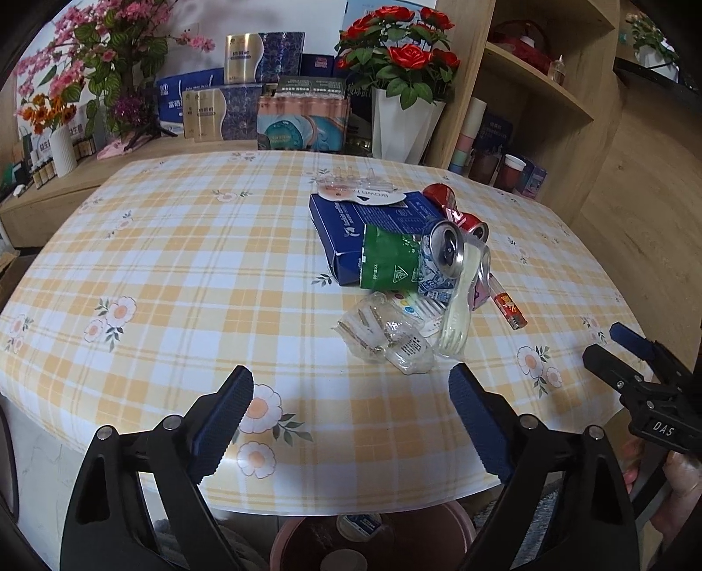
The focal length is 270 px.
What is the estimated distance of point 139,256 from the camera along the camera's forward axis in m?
0.245

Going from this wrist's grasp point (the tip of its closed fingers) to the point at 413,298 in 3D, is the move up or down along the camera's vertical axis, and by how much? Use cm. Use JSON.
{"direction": "up", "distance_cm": 2.8}

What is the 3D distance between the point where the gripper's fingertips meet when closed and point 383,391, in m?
0.082

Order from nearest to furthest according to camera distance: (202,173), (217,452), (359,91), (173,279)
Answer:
(217,452) → (173,279) → (202,173) → (359,91)

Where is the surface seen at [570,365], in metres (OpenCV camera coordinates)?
(0.267, 0.088, 0.236)

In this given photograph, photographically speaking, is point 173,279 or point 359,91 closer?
point 173,279

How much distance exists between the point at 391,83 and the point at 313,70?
33.7cm

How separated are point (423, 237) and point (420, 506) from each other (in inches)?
8.52

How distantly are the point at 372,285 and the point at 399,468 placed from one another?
0.147 meters

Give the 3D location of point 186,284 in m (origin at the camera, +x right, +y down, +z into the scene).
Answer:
(-0.160, -0.007, 0.233)

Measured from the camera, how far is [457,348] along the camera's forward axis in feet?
0.721

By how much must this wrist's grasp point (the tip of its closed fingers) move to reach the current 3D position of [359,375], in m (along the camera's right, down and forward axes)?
(0.008, 0.030, 0.072)

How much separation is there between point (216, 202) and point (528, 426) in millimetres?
405

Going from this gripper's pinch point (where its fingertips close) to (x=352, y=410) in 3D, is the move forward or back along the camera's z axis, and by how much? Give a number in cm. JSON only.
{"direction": "forward", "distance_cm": 5.2}

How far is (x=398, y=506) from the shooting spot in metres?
0.146

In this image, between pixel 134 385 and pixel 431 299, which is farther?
pixel 431 299

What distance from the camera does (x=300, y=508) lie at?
0.138 metres

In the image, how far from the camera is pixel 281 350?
0.206 m

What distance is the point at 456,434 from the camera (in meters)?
0.177

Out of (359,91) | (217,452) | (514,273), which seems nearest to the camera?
(217,452)

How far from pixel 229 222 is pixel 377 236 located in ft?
0.651

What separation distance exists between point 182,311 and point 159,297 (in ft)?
0.118

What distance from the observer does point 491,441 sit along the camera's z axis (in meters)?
0.068

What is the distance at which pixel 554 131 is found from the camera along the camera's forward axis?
21.90 inches

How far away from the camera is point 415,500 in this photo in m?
0.148

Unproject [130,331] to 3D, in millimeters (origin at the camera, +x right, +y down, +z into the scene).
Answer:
(-198, 36, 184)
